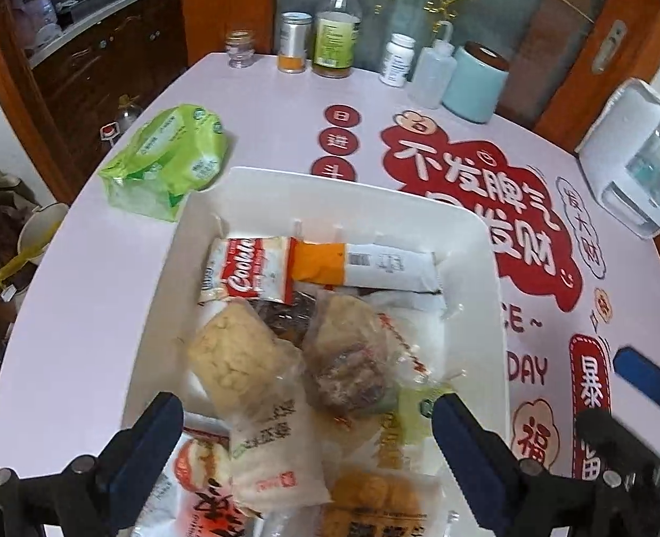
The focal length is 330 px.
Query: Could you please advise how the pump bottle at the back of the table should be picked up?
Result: Grip its body gently, keeping it upright.
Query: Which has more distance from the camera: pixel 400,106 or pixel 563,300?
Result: For pixel 563,300 versus pixel 400,106, the deeper object is pixel 400,106.
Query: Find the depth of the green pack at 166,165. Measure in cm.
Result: The camera's distance to the green pack at 166,165 comes out to 30.5 cm.
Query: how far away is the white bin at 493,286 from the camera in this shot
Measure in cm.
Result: The camera's distance to the white bin at 493,286 comes out to 23.3 cm.
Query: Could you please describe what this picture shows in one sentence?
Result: A white bin of packaged snacks sits on a pale table covering with red Chinese lettering, with bottles and other containers along the far edge and dark gripper parts in the foreground.
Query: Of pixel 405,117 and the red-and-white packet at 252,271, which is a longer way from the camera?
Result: Between pixel 405,117 and the red-and-white packet at 252,271, the greater distance from the camera belongs to pixel 405,117.
